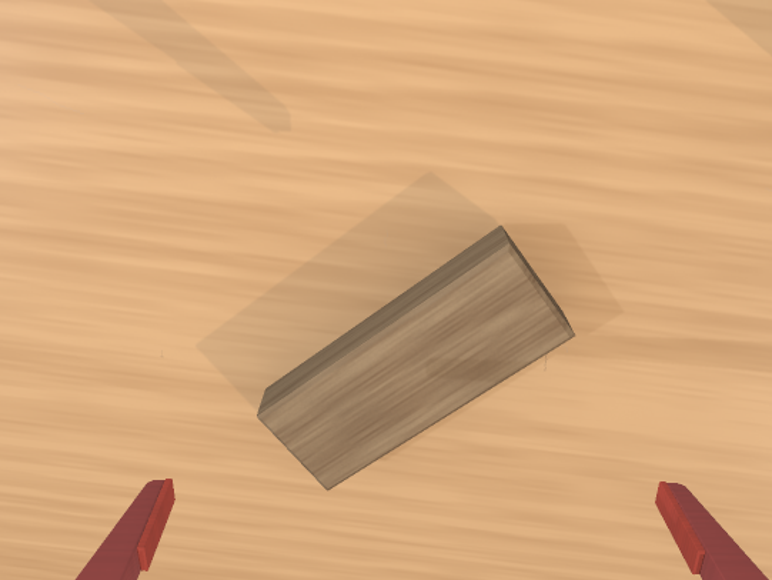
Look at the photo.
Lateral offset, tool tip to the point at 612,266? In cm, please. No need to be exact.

Right: 6 cm.

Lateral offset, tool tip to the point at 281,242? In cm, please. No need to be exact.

Left: 3 cm.

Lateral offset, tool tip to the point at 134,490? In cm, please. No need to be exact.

Left: 9 cm.

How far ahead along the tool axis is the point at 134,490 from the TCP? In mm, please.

78 mm.

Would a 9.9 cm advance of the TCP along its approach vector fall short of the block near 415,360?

No.

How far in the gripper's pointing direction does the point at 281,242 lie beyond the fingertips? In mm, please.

78 mm.

